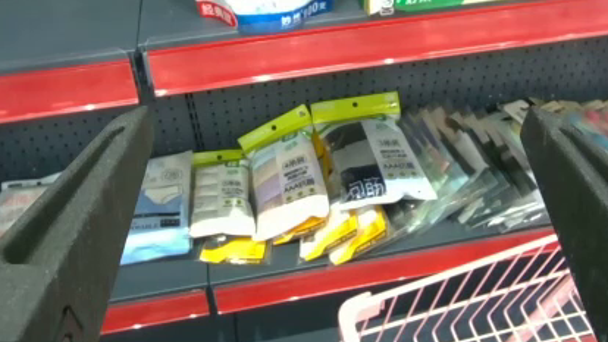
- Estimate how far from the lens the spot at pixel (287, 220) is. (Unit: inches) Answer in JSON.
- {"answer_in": 29.7}
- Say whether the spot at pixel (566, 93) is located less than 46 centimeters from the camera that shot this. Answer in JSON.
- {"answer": false}
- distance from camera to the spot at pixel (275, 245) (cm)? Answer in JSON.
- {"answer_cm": 78.4}
